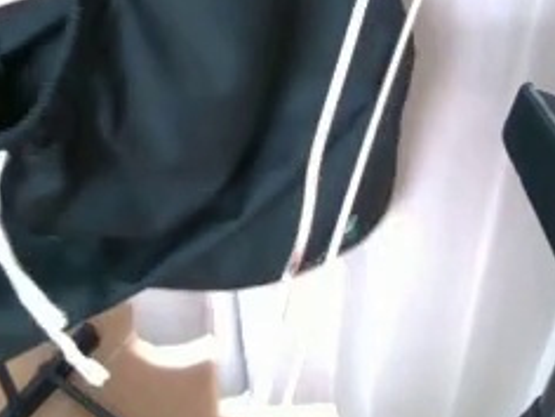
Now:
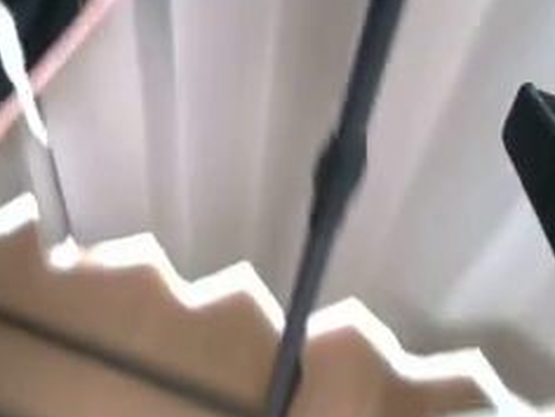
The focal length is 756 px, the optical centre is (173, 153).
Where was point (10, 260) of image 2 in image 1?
[179, 398]
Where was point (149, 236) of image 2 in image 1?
[330, 407]
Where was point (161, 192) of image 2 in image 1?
[348, 363]
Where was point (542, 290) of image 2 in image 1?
out of view
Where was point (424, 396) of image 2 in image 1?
out of view
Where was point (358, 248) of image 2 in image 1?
out of view
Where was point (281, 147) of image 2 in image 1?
[487, 349]
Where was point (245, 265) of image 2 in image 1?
out of view
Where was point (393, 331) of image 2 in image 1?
out of view
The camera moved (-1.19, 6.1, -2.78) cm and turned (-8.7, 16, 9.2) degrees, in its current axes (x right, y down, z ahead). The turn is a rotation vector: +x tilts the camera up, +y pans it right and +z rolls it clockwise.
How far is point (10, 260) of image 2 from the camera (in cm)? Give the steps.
In image 1: (179, 398)
Lens distortion: small
Without the rotation = (179, 398) rotated by (8.7, -16, -9.2) degrees = (-2, 294)
Shift in y = 294 - 260 = 34 px
Pixels from centre = 294 - 153 = 141 px
Depth = (focal length * move down - pixels from centre * move ahead) / shift = (756 * 6.1 - 141 * (-2.78)) / 34 = (4611.6 - (-391.98)) / 34 = 5003.58 / 34 = 147.2 cm
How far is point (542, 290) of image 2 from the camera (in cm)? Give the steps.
In image 1: out of view, so can't triangulate
Estimated depth ≈ 104.1 cm
